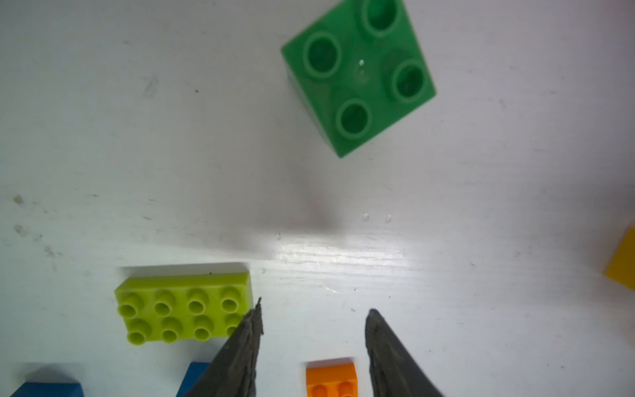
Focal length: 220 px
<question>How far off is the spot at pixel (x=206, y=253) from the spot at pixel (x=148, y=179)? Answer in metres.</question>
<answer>That's roughly 0.043 metres.</answer>
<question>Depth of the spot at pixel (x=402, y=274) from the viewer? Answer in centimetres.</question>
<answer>About 12.4 centimetres from the camera.</answer>
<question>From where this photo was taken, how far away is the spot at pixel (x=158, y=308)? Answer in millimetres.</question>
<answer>Estimated at 109 millimetres.</answer>
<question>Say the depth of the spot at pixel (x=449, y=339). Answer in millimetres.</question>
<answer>It's about 142 millimetres away.</answer>
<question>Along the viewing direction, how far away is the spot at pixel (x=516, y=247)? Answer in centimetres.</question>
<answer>12.2 centimetres or so.</answer>
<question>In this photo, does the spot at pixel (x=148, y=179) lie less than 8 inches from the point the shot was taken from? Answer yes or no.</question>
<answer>Yes</answer>
